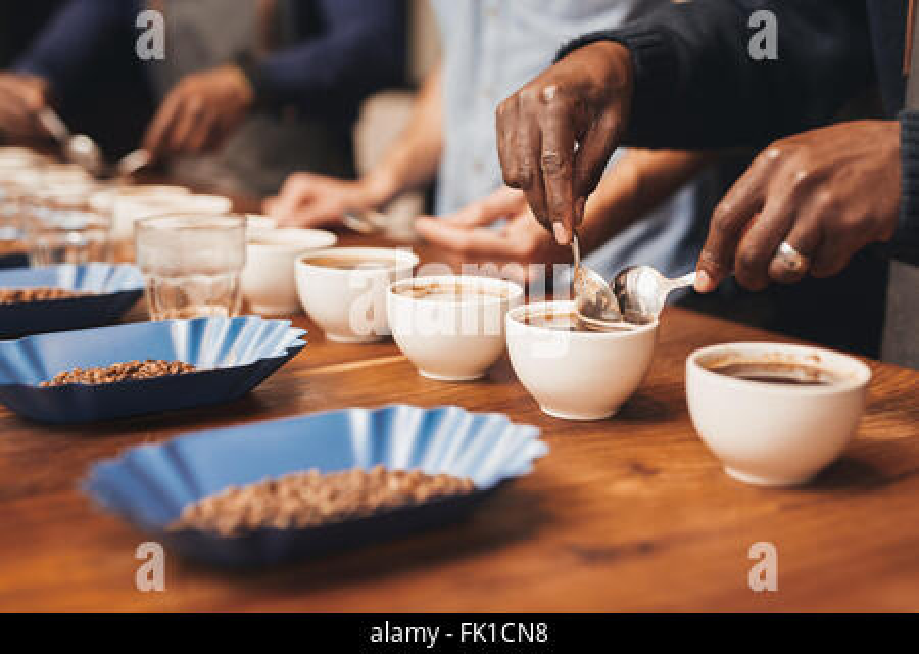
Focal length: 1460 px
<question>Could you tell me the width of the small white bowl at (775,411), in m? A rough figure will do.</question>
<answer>0.09 meters</answer>
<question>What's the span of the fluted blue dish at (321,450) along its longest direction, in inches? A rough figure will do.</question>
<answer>9 inches</answer>
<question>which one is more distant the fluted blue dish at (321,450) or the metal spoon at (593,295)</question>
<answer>the metal spoon</answer>
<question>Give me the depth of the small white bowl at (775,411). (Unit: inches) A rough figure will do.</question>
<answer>29 inches</answer>
